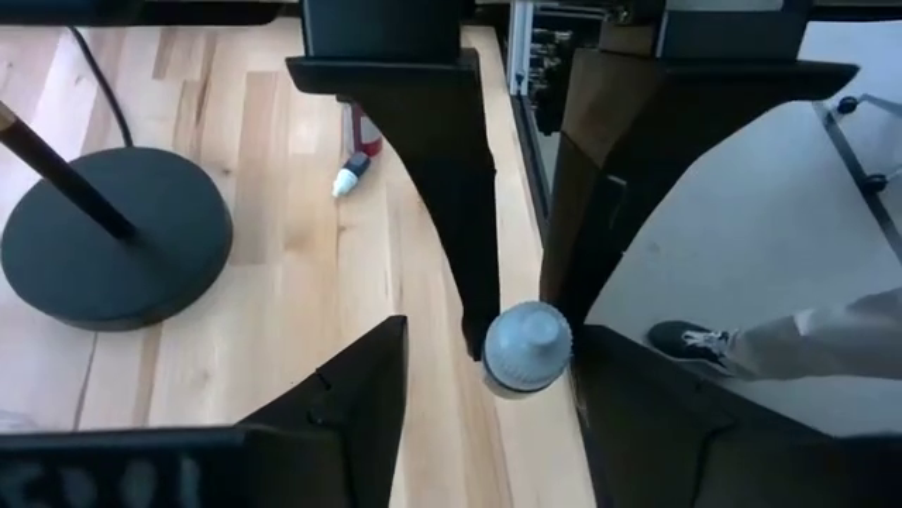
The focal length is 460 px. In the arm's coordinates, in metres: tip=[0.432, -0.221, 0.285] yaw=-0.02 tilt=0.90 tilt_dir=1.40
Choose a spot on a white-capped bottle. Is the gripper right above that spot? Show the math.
White-capped bottle: at (527, 346)
Spot straight below the gripper: (497, 338)
Gap right in the image ≈ -0.001 m
Gap up in the image ≈ -0.010 m
Image right, in the arm's axes = (cos(yaw), sin(yaw)) = (cos(-0.02), sin(-0.02)) = (1.000, -0.020)
Image up, in the arm's axes = (-sin(yaw), cos(yaw)) = (0.020, 1.000)
Move = gap right · image right + gap up · image up = -0.001 · (1.000, -0.020) + (-0.010) · (0.020, 1.000) = (-0.001, -0.010) m
New position = tip + move = (0.432, -0.221) + (-0.001, -0.010) = (0.431, -0.231) m
Distance to move = √((-0.001)² + (-0.010)²) = 0.010 m
Lined up (within 0.02 m)? 0.010 < 0.02, so yes
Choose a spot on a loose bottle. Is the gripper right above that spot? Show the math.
Loose bottle: at (355, 155)
Spot straight below the gripper: (497, 338)
Gap right in the image ≈ -0.060 m
Gap up in the image ≈ 0.255 m
Image right, in the arm's axes = (cos(yaw), sin(yaw)) = (cos(-0.02), sin(-0.02)) = (1.000, -0.020)
Image up, in the arm's axes = (-sin(yaw), cos(yaw)) = (0.020, 1.000)
Move = gap right · image right + gap up · image up = -0.060 · (1.000, -0.020) + 0.255 · (0.020, 1.000) = (-0.055, 0.256) m
New position = tip + move = (0.432, -0.221) + (-0.055, 0.256) = (0.377, 0.035) m
Distance to move = √((-0.055)² + 0.256²) = 0.262 m
Lined up (within 0.02 m)? 0.262 ≥ 0.02, so no
